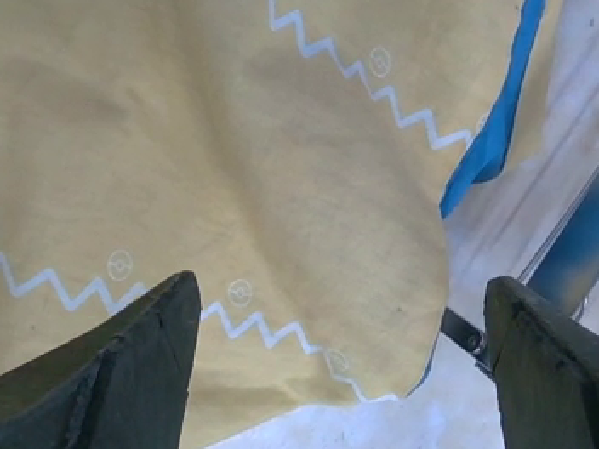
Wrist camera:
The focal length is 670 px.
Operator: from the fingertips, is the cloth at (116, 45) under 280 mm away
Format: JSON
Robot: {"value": true}
